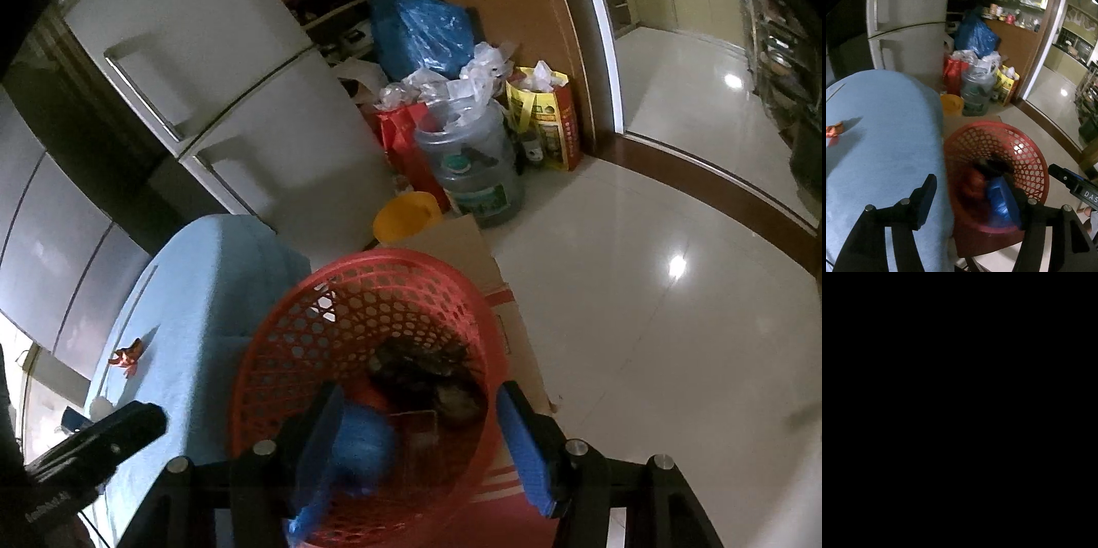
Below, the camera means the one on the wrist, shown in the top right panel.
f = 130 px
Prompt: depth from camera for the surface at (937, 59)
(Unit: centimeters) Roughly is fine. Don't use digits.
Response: Eighty-four centimetres

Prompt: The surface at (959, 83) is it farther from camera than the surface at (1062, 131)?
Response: No

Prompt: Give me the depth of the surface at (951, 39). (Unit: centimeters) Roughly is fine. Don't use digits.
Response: Ninety-eight centimetres

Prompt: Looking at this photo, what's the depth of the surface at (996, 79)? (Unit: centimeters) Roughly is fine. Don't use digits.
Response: Ninety-two centimetres

